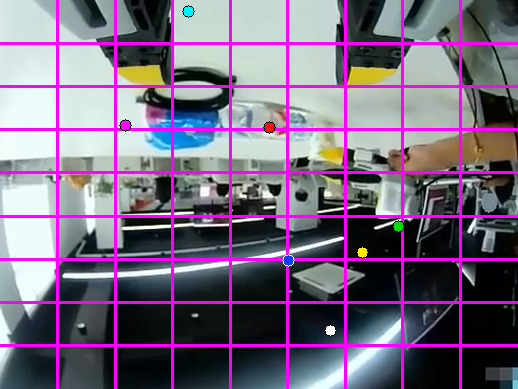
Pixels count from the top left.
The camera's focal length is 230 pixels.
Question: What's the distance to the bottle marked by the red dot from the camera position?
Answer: About 387 mm.

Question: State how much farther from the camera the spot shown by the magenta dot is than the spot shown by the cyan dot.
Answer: Close to 342 mm.

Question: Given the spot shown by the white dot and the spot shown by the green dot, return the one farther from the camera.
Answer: The spot shown by the green dot is further away.

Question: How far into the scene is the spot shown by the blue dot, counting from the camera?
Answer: About 4904 mm.

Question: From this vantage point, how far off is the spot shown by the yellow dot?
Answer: It's about 4926 mm away.

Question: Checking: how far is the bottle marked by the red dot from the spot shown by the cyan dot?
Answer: Around 265 mm.

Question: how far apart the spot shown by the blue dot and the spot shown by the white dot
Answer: Straight line: 2308 mm.

